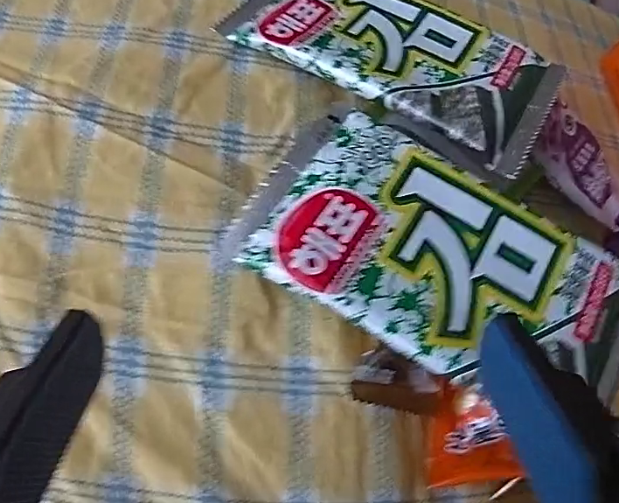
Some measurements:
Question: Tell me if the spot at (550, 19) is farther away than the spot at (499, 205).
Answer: yes

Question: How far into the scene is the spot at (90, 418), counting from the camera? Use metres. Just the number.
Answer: 0.158

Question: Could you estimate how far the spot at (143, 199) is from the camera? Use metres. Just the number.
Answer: 0.189

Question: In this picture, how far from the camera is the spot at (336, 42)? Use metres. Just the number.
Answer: 0.215

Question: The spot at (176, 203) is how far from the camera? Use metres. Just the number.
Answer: 0.192

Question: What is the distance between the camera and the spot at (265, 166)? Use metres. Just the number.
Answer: 0.208

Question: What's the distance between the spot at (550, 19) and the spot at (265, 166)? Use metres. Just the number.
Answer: 0.246

